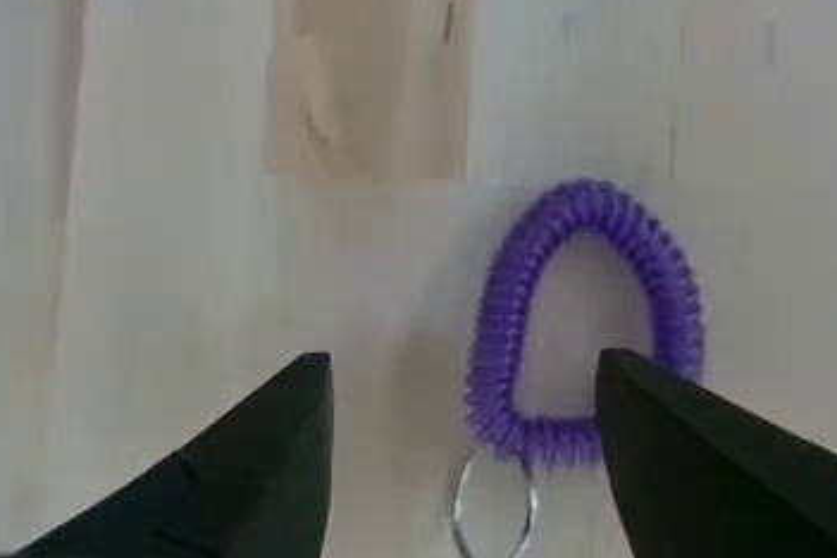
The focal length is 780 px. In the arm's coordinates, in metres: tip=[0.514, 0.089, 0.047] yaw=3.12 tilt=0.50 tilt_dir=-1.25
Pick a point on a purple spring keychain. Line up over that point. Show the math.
Purple spring keychain: pixel (585, 332)
Where the gripper would land: (502, 380)
Offset right in the picture ≈ 0.017 m
Offset up in the picture ≈ 0.009 m
Picture right, in the arm's axes = (cos(yaw), sin(yaw)) = (cos(3.12), sin(3.12)) = (-1.000, 0.022)
Picture up, in the arm's axes = (-sin(yaw), cos(yaw)) = (-0.022, -1.000)
Move = offset right * picture right + offset up * picture up = 0.017 * (-1.000, 0.022) + 0.009 * (-0.022, -1.000) = (-0.017, -0.009) m
Goal = tip + move = (0.514, 0.089) + (-0.017, -0.009) = (0.497, 0.080) m
Distance to move = sqrt((-0.017)^2 + (-0.009)^2) = 0.019 m
Lined up to begin with (within 0.02 m)? 0.019 < 0.02, so yes
